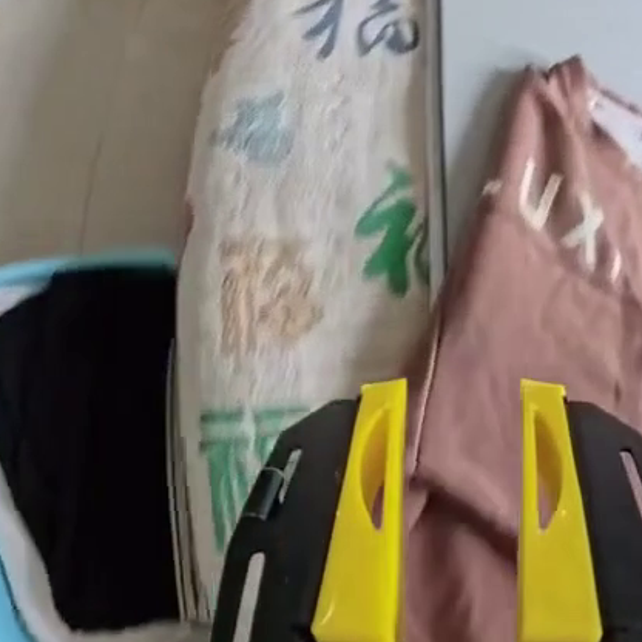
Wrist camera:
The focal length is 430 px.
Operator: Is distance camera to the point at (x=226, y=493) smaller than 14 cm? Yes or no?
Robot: No
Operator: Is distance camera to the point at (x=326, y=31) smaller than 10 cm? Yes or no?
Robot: No
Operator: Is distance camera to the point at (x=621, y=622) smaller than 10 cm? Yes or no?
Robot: Yes
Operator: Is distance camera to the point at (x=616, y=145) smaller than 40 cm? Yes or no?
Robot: Yes
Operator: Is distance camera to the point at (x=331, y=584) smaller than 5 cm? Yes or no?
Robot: No
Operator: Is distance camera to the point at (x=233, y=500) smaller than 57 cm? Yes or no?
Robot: Yes
